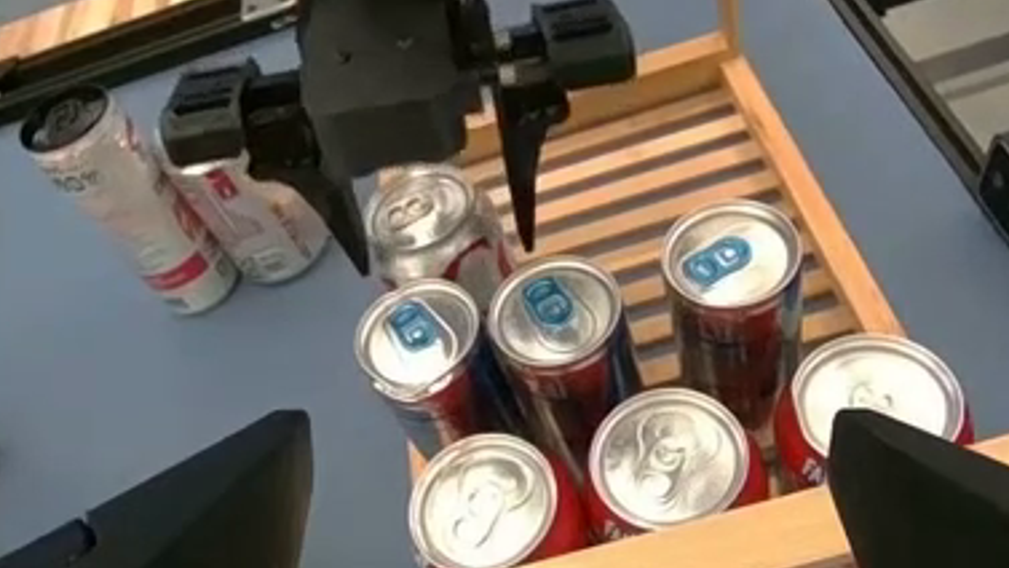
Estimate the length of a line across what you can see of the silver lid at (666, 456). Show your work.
Actual size ≈ 5.5 cm
Opposite edges: (590, 478), (744, 434)
Apparent size = √((744 − 590)² + (478 − 434)²) = 160 px
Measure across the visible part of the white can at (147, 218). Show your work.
Actual size ≈ 16.3 cm
Opposite edges: (50, 101), (218, 303)
Apparent size = √((218 − 50)² + (303 − 101)²) = 263 px
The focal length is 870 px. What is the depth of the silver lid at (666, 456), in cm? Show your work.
Distance = focal length × actual size / apparent size = 870 × 5.5 / 160 = 29.9 cm
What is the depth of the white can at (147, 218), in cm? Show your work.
Distance = focal length × actual size / apparent size = 870 × 16.3 / 263 = 53.9 cm
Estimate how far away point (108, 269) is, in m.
0.646
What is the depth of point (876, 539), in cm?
9.5
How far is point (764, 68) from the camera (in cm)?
60.1
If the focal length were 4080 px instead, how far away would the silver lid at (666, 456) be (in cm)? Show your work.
Distance = focal length × actual size / apparent size = 4080 × 5.5 / 160 = 140.2 cm
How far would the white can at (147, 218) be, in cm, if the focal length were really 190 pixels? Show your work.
Distance = focal length × actual size / apparent size = 190 × 16.3 / 263 = 11.8 cm
